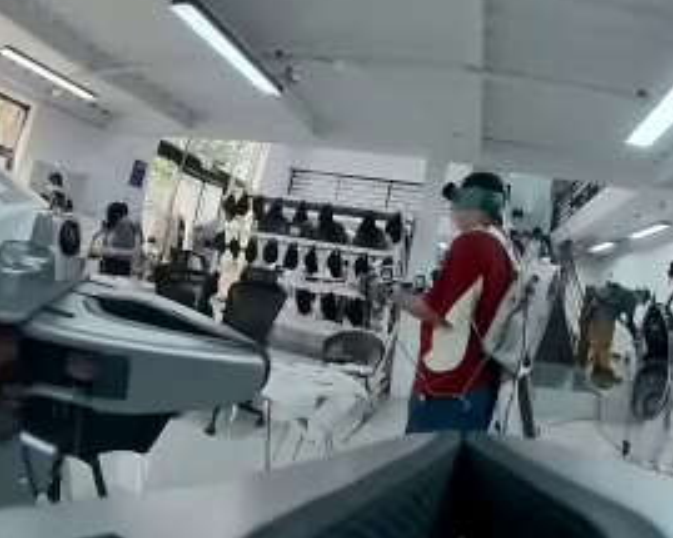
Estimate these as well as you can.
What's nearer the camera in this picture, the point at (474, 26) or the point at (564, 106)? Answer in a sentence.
The point at (474, 26) is the nearer one.
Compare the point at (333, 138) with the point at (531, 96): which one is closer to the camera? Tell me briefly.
the point at (531, 96)
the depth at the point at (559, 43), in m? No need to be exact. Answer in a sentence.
I'd estimate 1.9 metres.
